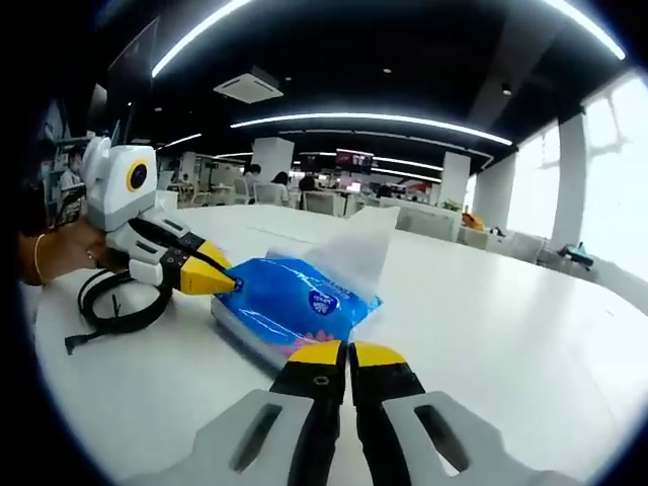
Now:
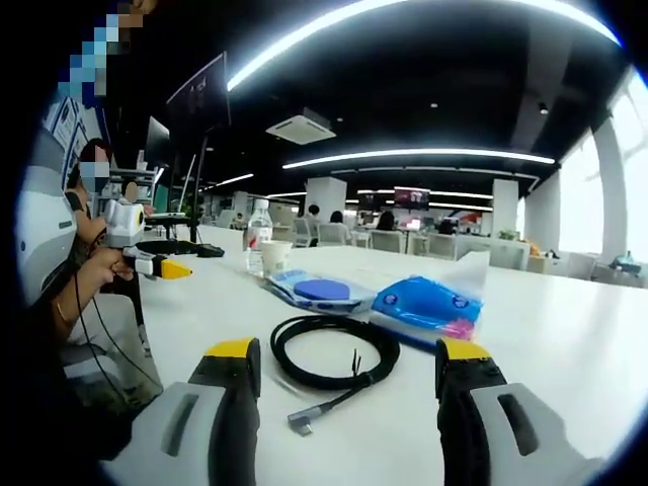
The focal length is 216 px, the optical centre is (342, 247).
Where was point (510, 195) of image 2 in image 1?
[461, 170]
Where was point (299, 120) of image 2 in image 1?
[247, 79]
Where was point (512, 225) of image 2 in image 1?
[460, 198]
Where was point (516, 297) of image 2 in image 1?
[416, 267]
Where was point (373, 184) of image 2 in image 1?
[320, 146]
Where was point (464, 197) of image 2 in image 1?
[413, 166]
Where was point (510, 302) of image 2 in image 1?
[400, 272]
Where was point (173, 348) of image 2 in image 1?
out of view
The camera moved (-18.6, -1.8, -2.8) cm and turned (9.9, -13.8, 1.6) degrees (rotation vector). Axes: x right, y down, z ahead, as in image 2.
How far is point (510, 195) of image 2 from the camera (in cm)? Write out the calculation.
Match in image 1: (461, 170)
Lens distortion: too large to triangulate
Depth ≈ 398.2 cm
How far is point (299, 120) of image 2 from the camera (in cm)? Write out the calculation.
Match in image 1: (247, 79)
Lens distortion: too large to triangulate
Depth ≈ 306.8 cm
